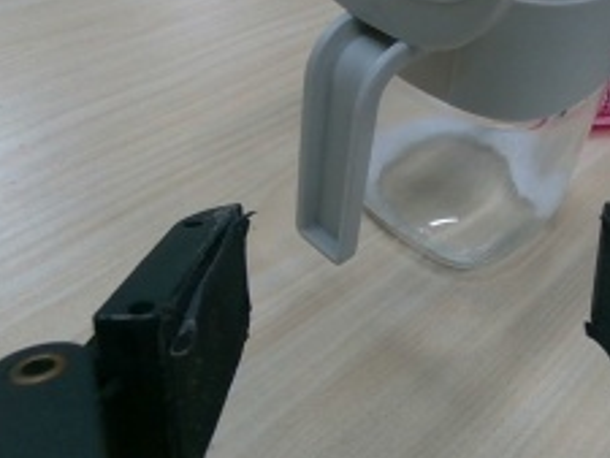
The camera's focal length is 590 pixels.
From the camera, how far is the jar located at column 481, row 166? [cm]
Answer:
About 24.3 cm.
Could you estimate how far the point at column 342, row 453 is from the camera? [cm]
Answer:
It's 18.1 cm away.
camera to the point at column 356, row 448 distance pls
[cm]
Answer:
Around 18.0 cm.
Please tell me the depth of the point at column 486, row 353 as seen from the camera. [cm]
Answer:
Close to 18.6 cm.
How much distance separates the camera from the point at column 454, row 405? [cm]
Answer:
It's about 17.9 cm away.
Depth to the point at column 71, row 253, please. [cm]
Answer:
Around 29.5 cm.
